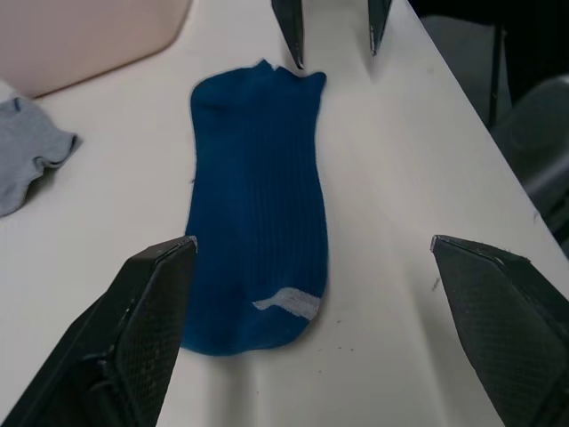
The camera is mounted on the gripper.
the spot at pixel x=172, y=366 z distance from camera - 81 millimetres
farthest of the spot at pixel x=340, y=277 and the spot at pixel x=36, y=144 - the spot at pixel x=36, y=144
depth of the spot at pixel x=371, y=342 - 131 millimetres
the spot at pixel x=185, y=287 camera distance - 91 millimetres
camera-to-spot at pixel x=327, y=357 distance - 133 millimetres
